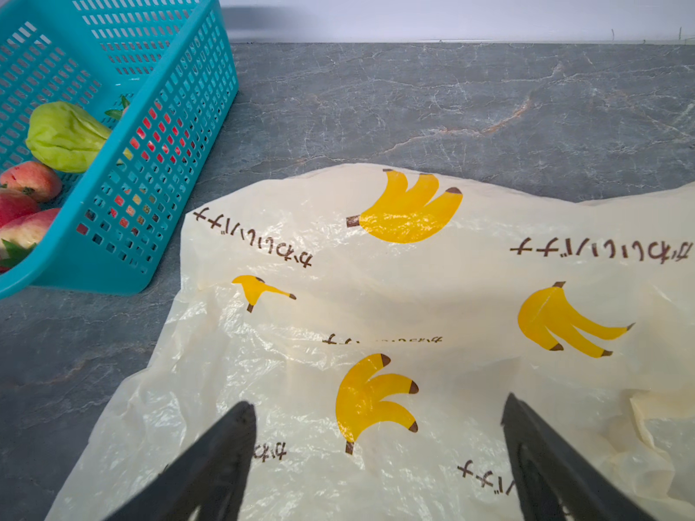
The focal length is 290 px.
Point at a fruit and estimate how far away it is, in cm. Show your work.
Location: (66, 135)
Edge pixels: (45, 163), (82, 107)
Span in pixels = sqrt((82 - 45)**2 + (163 - 107)**2) = 67 px
Physical span ~ 6.8 cm
Distance = focal length * physical span / span in pixels = 290 * 6.8 / 67 = 29.4 cm
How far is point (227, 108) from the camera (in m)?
0.36
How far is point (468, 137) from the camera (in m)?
0.32
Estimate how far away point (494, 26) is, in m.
0.39
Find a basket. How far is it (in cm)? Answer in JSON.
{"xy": [138, 226], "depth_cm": 24.5}
